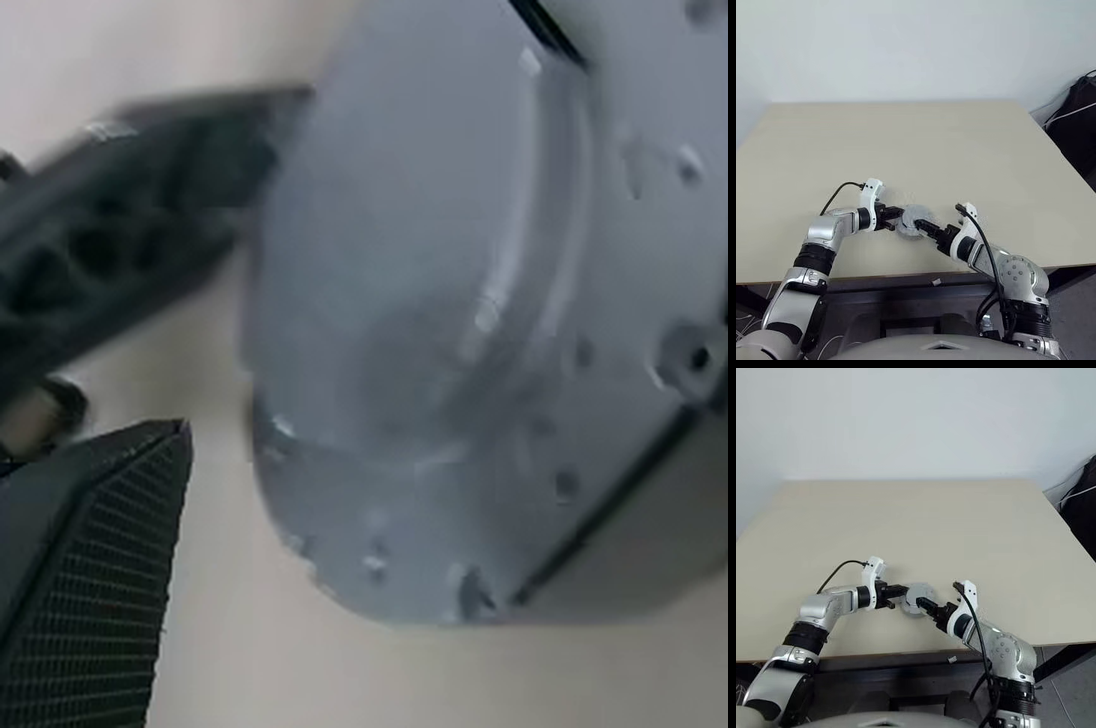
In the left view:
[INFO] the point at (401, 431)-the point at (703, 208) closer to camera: the point at (703, 208)
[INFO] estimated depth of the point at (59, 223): 6 in
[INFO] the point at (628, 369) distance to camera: 3 in
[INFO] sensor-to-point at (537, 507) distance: 4 in
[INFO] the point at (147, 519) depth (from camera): 3 in
